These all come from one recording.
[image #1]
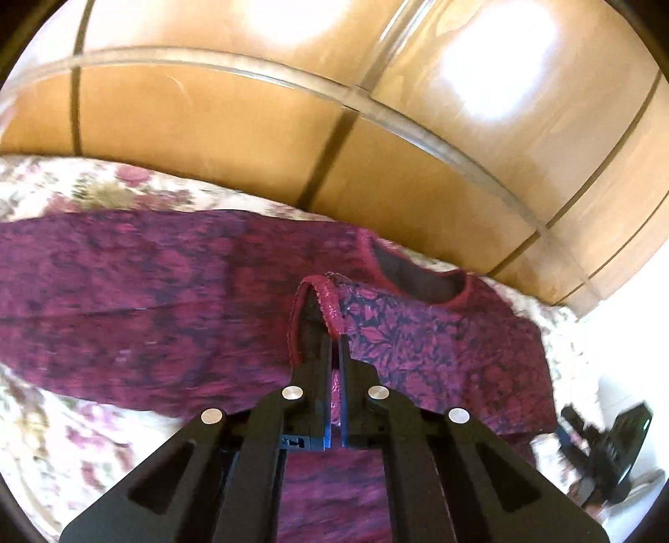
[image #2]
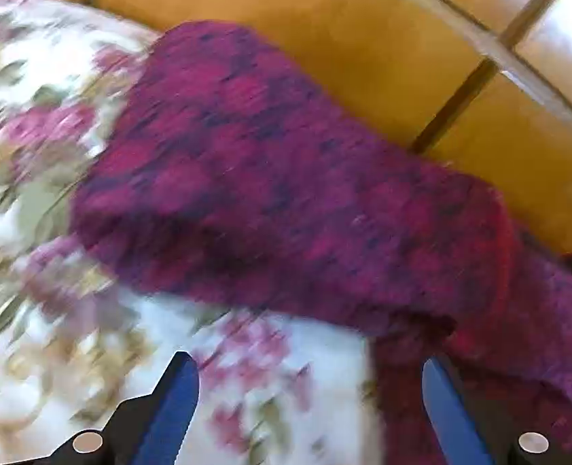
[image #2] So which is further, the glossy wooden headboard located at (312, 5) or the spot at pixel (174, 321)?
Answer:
the glossy wooden headboard located at (312, 5)
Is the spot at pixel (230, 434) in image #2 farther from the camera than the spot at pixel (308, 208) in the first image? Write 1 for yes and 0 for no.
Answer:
0
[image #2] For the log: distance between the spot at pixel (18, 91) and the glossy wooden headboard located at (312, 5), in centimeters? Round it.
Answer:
27 centimetres
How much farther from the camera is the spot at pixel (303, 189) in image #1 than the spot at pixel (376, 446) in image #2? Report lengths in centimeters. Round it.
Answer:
12 centimetres
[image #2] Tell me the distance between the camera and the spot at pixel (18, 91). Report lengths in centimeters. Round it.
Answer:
21 centimetres
